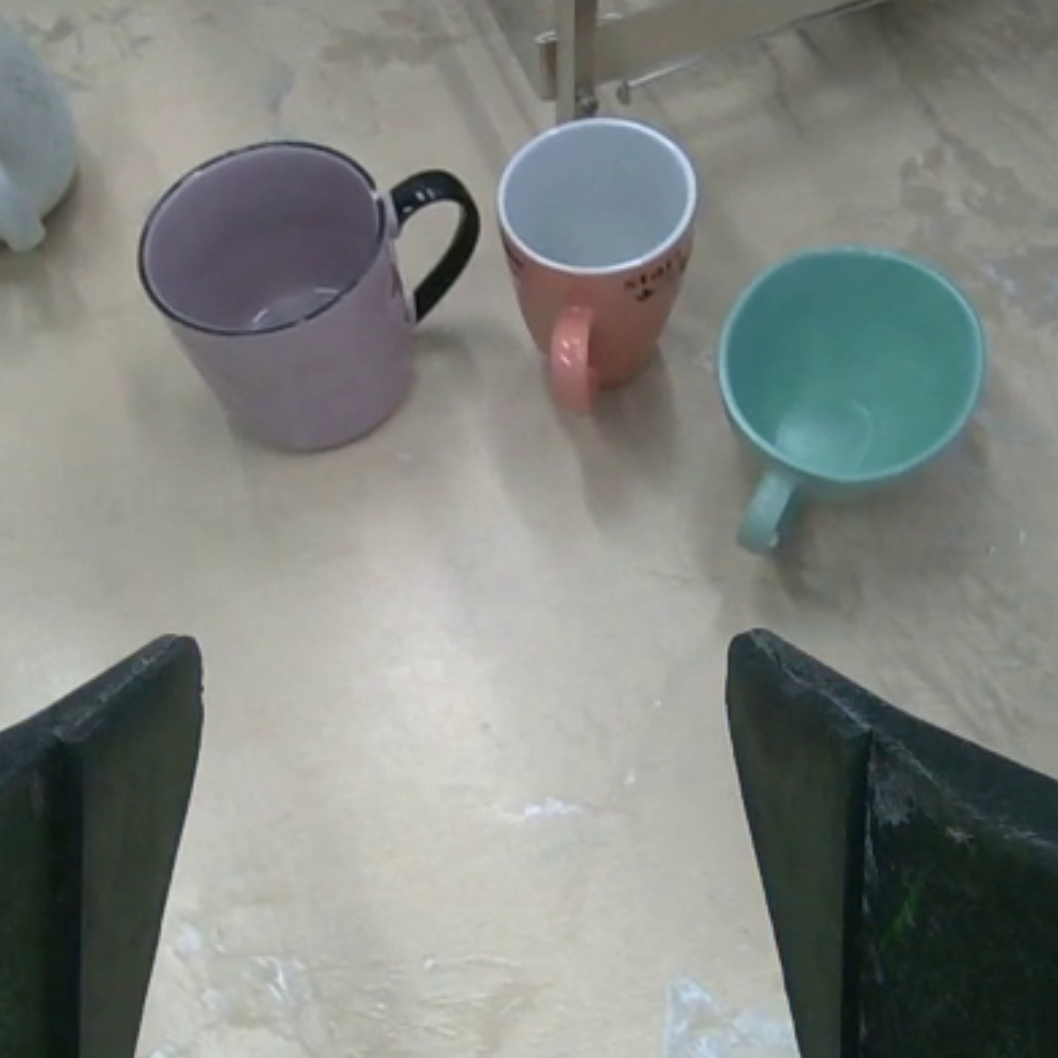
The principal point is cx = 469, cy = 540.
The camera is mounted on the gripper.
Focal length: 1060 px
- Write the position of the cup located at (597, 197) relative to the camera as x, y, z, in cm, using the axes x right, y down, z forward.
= (4.7, -12.6, 38.5)
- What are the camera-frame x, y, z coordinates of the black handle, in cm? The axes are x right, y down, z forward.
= (-1.6, -12.8, 38.3)
